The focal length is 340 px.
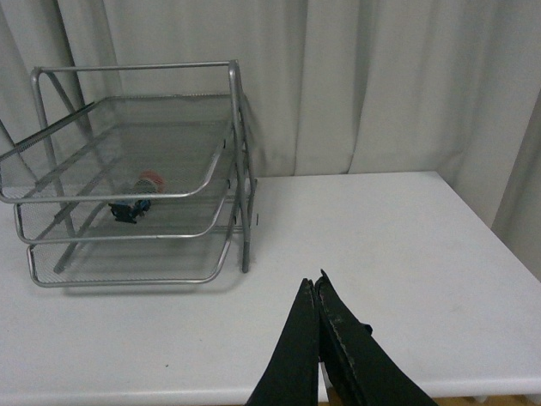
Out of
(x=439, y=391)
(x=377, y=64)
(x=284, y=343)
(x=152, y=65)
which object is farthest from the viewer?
(x=377, y=64)

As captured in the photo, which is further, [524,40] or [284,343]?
[524,40]

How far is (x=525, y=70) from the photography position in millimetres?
572

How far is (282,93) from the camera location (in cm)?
63.4

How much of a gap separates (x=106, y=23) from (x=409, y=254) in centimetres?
61.3

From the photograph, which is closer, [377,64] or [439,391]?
[439,391]

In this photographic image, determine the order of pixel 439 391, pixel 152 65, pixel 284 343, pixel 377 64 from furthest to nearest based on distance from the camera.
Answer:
pixel 377 64 → pixel 152 65 → pixel 439 391 → pixel 284 343

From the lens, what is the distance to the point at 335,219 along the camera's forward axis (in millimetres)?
607

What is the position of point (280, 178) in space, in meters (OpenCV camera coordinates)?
(0.022, -0.054, 0.746)

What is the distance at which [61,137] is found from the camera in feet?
1.725

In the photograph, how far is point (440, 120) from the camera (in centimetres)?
65.6

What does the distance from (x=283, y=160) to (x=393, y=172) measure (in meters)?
0.244

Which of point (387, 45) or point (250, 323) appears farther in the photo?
point (387, 45)

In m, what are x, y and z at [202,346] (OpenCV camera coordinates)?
(-0.079, 0.167, 0.394)

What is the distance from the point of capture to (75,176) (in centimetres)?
48.3

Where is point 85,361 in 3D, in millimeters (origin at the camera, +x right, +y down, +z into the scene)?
(-209, 180, 381)

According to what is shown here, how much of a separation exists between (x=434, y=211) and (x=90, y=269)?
58.5 centimetres

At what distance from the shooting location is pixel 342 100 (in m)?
0.638

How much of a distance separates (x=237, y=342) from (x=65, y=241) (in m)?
0.233

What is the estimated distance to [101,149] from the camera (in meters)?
0.552

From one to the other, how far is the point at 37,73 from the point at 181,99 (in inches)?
8.56

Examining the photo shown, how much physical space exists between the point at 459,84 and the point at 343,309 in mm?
682

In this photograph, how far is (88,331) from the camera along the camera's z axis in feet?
1.366
